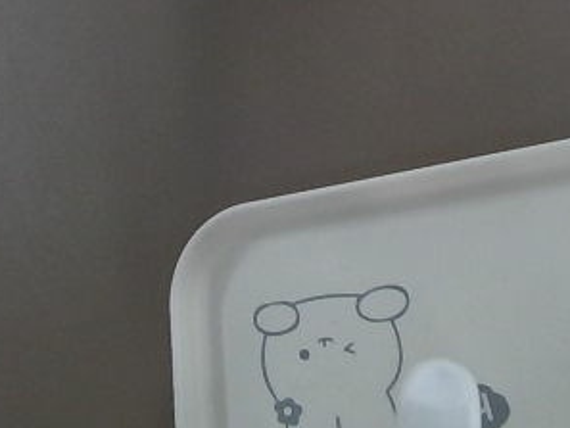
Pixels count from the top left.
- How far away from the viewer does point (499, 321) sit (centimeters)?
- 29 cm
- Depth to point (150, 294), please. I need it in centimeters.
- 35 cm
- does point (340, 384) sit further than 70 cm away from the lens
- Nope
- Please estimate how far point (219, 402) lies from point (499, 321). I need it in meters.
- 0.11 m
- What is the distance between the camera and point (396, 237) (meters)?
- 0.31 m
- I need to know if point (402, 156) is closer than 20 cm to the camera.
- Nope
